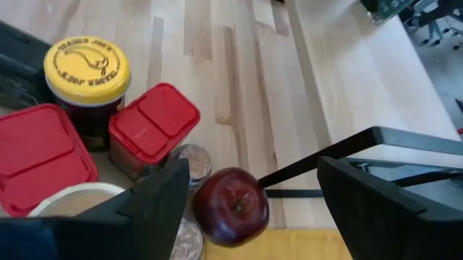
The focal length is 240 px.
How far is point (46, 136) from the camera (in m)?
0.146
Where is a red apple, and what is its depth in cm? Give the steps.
Pixel: (230, 203)
Endpoints: (212, 176), (251, 239)
Apparent size = √((251 − 212)² + (239 − 176)²) = 74 px
True size ≈ 6.1 cm
Depth = focal length × true size ÷ apparent size = 240 × 6.1 ÷ 74 = 19.8 cm
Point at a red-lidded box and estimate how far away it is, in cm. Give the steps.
Pixel: (153, 123)
Endpoints: (125, 108), (171, 149)
Apparent size = √((171 − 125)² + (149 − 108)²) = 62 px
True size ≈ 4.6 cm
Depth = focal length × true size ÷ apparent size = 240 × 4.6 ÷ 62 = 17.8 cm
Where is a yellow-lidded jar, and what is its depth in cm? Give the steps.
Pixel: (85, 63)
Endpoints: (63, 108), (129, 65)
Apparent size = √((129 − 63)² + (108 − 65)²) = 79 px
True size ≈ 5.0 cm
Depth = focal length × true size ÷ apparent size = 240 × 5.0 ÷ 79 = 15.2 cm
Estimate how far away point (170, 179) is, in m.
0.084
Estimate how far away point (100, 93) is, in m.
0.145
